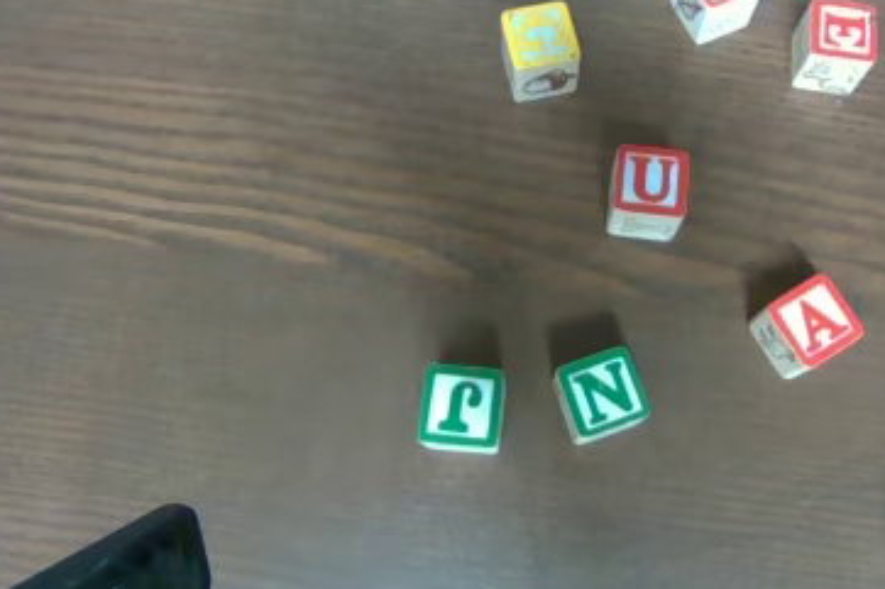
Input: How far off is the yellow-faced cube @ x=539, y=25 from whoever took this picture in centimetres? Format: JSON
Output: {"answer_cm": 35.0}
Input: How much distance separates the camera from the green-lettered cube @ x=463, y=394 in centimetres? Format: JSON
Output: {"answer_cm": 30.2}
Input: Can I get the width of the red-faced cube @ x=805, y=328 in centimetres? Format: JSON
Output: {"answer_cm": 3.9}
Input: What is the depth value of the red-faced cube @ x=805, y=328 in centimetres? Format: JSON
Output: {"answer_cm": 31.6}
